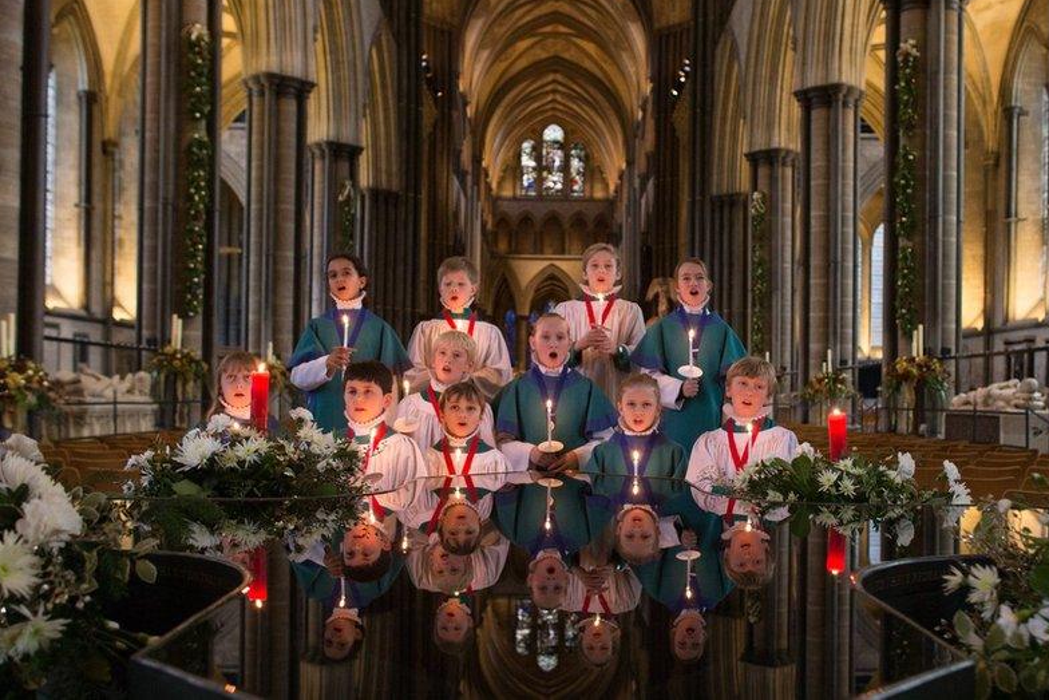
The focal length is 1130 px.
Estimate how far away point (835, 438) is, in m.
3.770
